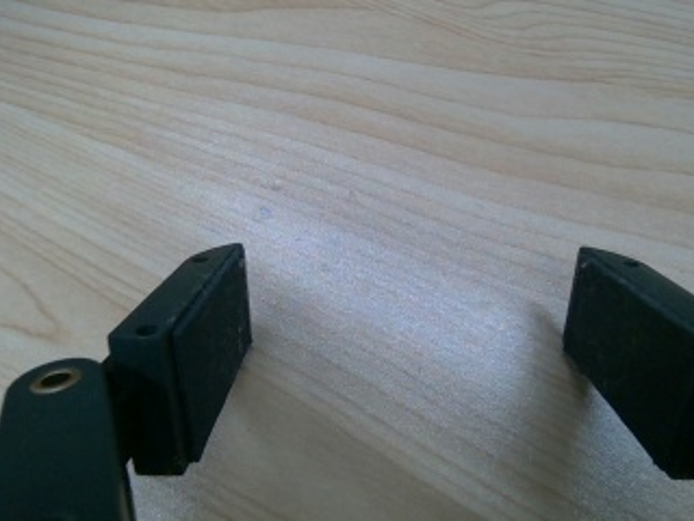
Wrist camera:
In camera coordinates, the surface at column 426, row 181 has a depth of 0.12 m.
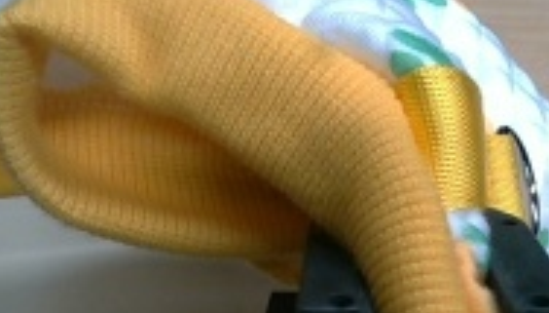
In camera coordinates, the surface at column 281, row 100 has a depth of 0.09 m.
